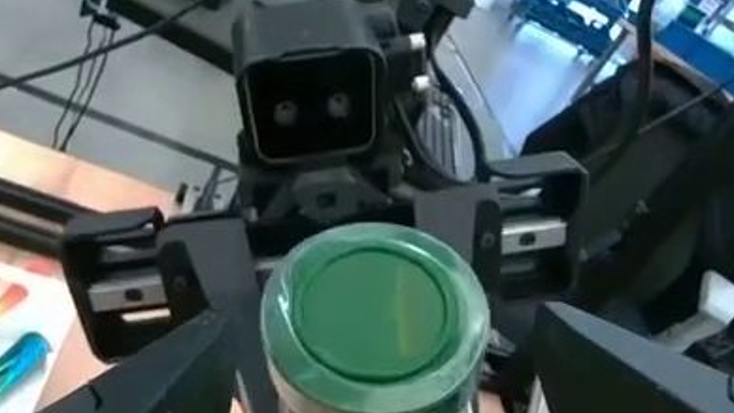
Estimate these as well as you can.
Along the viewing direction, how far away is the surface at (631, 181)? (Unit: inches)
68 inches
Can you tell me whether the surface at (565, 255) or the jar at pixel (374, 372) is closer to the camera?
The jar at pixel (374, 372)
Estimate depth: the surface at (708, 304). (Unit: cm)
162 centimeters
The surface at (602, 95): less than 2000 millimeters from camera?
Yes
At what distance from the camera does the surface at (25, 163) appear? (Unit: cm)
68 centimeters
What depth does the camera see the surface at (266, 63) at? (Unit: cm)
19 centimeters
